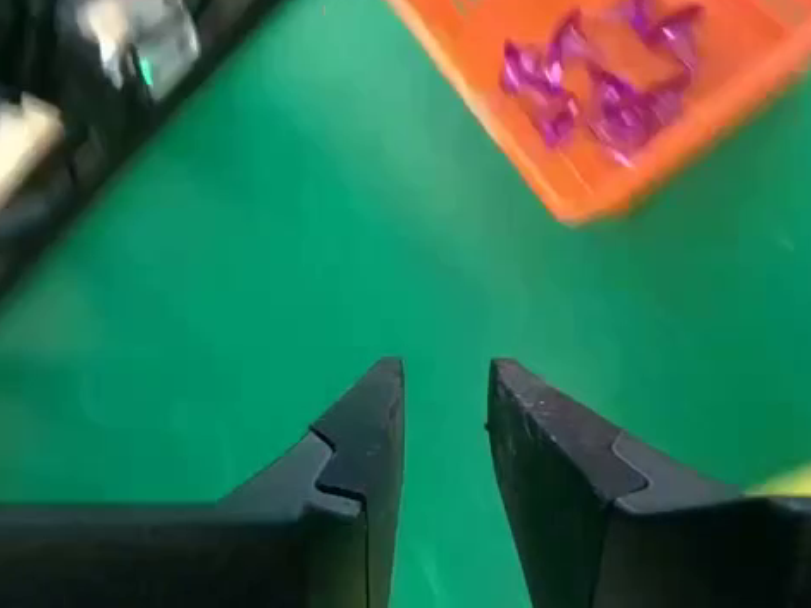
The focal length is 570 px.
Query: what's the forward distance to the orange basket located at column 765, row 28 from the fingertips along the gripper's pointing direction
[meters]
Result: 0.132 m
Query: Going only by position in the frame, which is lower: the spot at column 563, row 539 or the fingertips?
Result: The spot at column 563, row 539
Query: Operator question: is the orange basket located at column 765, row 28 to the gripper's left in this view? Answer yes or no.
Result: No
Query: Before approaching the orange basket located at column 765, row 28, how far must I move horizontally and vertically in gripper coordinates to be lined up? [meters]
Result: Right: 0.122 m, up: 0.076 m
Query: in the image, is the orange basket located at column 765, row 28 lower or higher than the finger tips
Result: Higher
